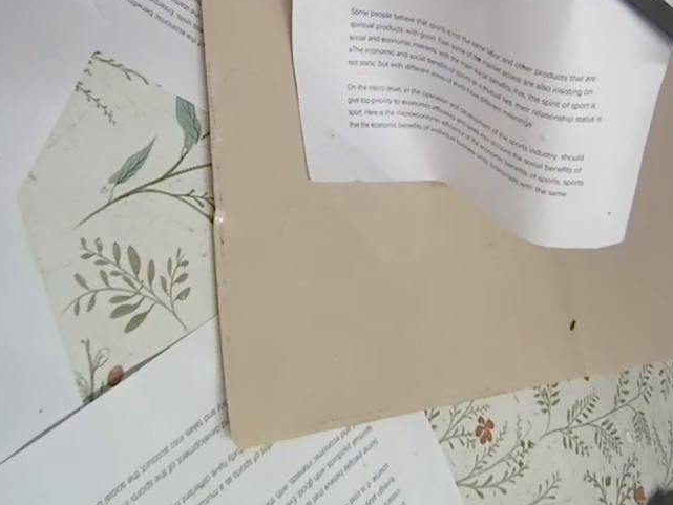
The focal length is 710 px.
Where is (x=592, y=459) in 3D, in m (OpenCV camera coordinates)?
(0.156, 0.114, 0.457)

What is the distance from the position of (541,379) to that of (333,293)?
157 mm

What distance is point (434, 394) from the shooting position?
15.07 inches

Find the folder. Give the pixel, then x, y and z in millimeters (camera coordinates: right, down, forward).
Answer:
(411,312), at (38, 27, 382)

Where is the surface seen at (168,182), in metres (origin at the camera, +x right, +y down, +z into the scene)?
(-0.075, -0.031, 0.309)

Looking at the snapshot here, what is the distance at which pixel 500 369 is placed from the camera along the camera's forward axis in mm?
415

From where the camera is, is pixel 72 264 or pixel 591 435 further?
pixel 591 435

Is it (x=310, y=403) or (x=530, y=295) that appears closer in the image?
(x=310, y=403)

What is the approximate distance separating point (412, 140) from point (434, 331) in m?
0.097

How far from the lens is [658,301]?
0.528 meters

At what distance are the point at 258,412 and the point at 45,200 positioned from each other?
0.123 m

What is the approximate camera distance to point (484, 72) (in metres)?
0.336

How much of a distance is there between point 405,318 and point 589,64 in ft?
0.497

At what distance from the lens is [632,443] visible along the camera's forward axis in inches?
19.13

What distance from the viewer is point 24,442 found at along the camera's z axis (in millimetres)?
265

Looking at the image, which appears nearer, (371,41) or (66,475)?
(66,475)

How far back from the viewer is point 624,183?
14.14 inches

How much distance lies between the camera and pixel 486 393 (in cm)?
40.6
